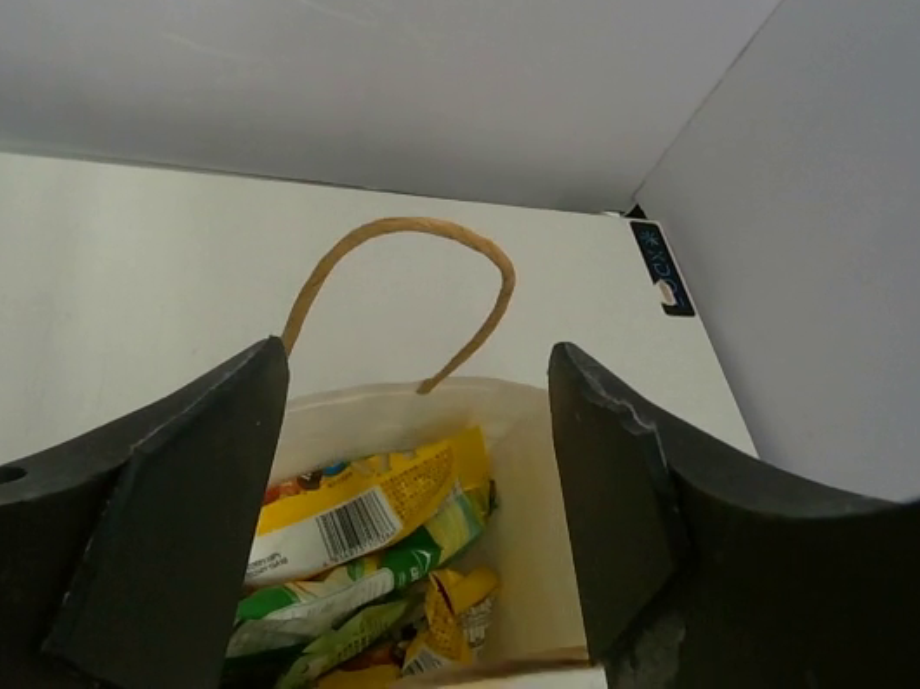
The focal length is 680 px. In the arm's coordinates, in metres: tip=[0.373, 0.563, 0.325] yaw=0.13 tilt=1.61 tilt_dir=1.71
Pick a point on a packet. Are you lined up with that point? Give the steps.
Packet: at (337, 514)
Going straight down, the gripper lands at: (293, 572)
Error right in the image ≈ 0.013 m
Error up in the image ≈ 0.022 m
Image right, in the arm's axes = (cos(yaw), sin(yaw)) = (cos(0.13), sin(0.13)) = (0.992, 0.130)
Image up, in the arm's axes = (-sin(yaw), cos(yaw)) = (-0.130, 0.992)
Move = error right · image right + error up · image up = 0.013 · (0.992, 0.130) + 0.022 · (-0.130, 0.992) = (0.010, 0.024) m
Target = tip + move = (0.373, 0.563) + (0.010, 0.024) = (0.383, 0.587) m
Distance to move = √(0.010² + 0.024²) = 0.026 m
Lined up (within 0.02 m)? 0.026 ≥ 0.02, so no
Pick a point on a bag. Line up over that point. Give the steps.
Bag: at (330, 427)
Going straight down, the gripper lands at: (293, 572)
Error right in the image ≈ 0.001 m
Error up in the image ≈ 0.041 m
Image right, in the arm's axes = (cos(yaw), sin(yaw)) = (cos(0.13), sin(0.13)) = (0.992, 0.130)
Image up, in the arm's axes = (-sin(yaw), cos(yaw)) = (-0.130, 0.992)
Move = error right · image right + error up · image up = 0.001 · (0.992, 0.130) + 0.041 · (-0.130, 0.992) = (-0.004, 0.041) m
Target = tip + move = (0.373, 0.563) + (-0.004, 0.041) = (0.369, 0.604) m
Distance to move = √((-0.004)² + 0.041²) = 0.041 m
Lined up before the move (within 0.02 m)? 0.041 ≥ 0.02, so no
